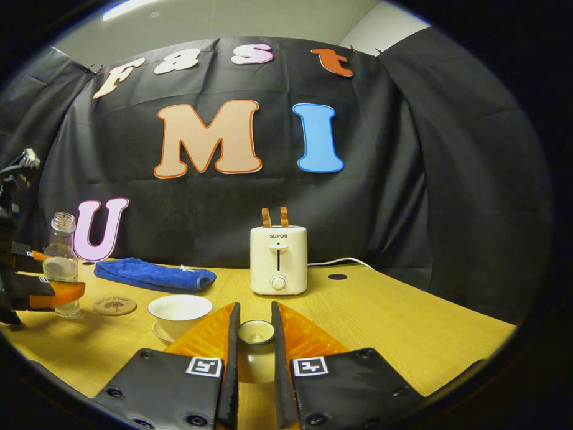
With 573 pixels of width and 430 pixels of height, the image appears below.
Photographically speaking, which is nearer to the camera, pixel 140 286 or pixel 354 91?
pixel 140 286

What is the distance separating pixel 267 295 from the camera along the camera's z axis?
448mm

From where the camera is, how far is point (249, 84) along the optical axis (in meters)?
0.64

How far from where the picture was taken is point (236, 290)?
18.75 inches

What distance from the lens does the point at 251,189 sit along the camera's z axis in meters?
0.68

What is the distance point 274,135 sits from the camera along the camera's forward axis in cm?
67.2

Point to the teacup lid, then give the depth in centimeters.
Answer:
(256, 331), 11.0 centimeters

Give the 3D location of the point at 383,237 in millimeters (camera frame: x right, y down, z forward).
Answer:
(388, 97, 724)

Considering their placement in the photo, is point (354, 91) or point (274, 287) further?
point (354, 91)

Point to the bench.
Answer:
(419, 338)

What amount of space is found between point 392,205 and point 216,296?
2.305 feet

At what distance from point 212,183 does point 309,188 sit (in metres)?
0.35

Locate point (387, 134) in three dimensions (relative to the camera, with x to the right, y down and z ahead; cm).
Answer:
(44.4, -38.2, 71.2)

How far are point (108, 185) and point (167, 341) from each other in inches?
31.78

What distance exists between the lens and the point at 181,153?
0.61 m

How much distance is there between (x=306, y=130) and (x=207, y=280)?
2.182ft

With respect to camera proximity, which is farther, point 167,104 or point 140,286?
point 167,104

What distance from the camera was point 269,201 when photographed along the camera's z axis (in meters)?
0.70

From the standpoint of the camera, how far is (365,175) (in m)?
0.71
